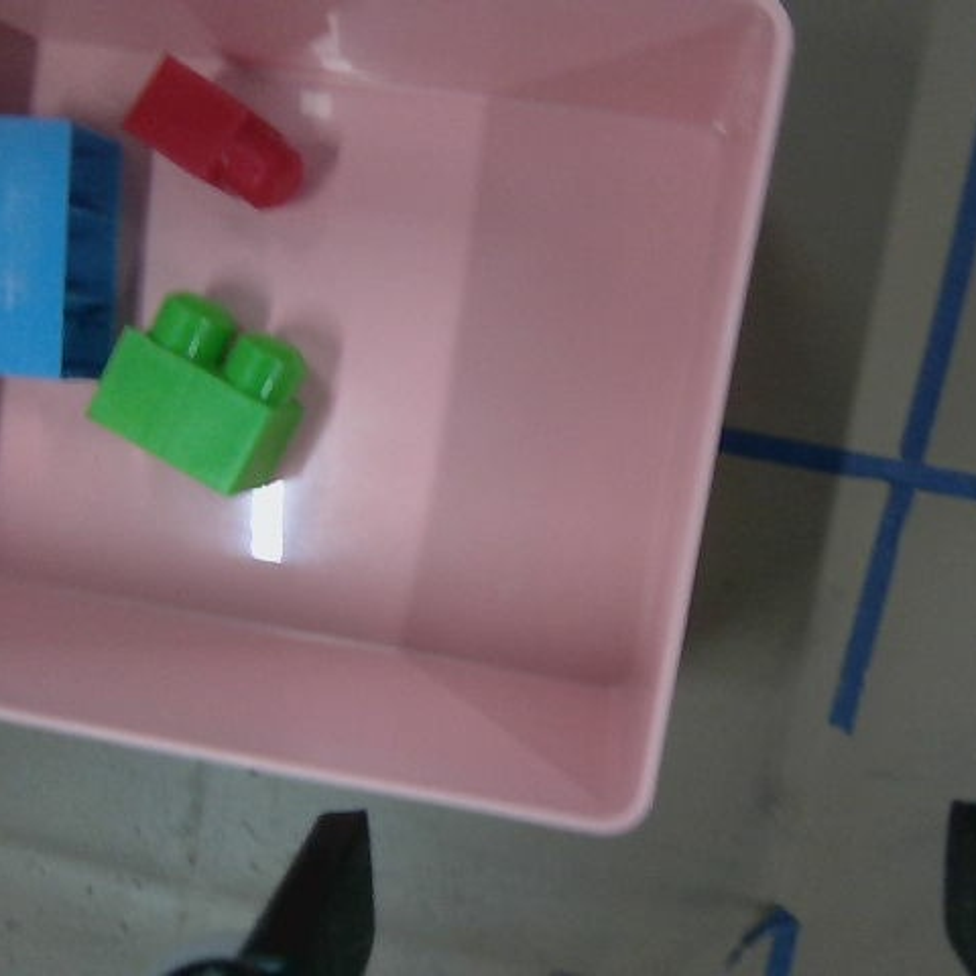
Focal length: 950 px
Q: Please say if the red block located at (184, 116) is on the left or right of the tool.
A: Left, no doubt.
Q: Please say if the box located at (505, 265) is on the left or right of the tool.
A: Left, no doubt.
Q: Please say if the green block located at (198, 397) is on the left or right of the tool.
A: Left, no doubt.
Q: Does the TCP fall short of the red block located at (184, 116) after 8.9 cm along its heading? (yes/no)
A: Yes.
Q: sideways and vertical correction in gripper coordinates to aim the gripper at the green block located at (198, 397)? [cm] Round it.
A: Shift 15 cm left and 7 cm up.
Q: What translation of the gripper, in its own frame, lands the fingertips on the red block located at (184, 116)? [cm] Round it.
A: You'd move 15 cm left, 17 cm up and 20 cm forward.
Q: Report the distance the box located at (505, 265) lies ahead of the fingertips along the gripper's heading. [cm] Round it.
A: Still 22 cm.
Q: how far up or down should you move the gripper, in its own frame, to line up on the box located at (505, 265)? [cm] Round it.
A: For the arm to point straight at the box located at (505, 265), its up/down shift in the gripper's frame is 12 cm up.
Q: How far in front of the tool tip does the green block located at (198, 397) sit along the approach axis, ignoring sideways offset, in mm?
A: Close to 190 mm.
